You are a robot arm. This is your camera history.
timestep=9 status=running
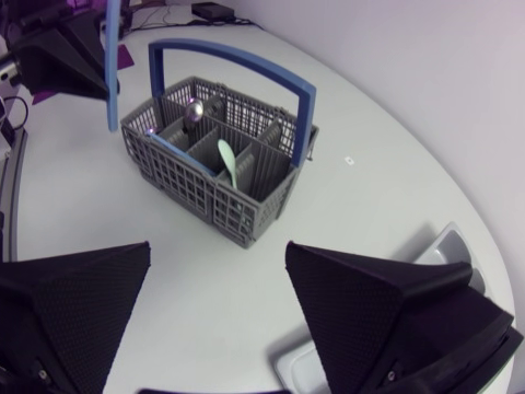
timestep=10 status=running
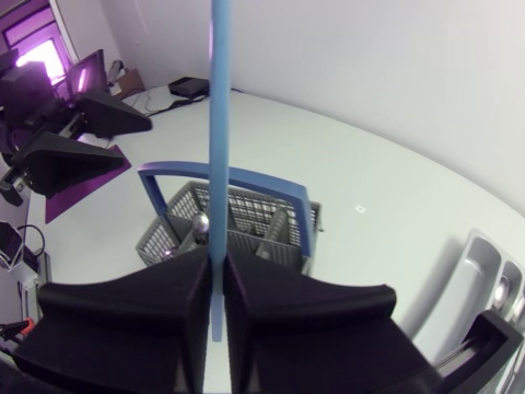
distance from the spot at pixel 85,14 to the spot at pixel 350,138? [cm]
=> Roughly 277.6 centimetres.
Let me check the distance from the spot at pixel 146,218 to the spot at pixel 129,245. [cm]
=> Roughly 7.9 centimetres.
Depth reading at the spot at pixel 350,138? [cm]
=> Roughly 62.6 centimetres.
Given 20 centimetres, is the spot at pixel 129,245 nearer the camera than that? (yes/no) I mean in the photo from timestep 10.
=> No.
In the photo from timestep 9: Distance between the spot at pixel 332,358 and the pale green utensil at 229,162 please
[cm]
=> Roughly 20.6 centimetres.
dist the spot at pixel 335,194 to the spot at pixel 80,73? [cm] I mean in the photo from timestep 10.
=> Roughly 114.9 centimetres.
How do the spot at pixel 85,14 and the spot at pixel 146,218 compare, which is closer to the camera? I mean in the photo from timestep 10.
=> The spot at pixel 146,218.
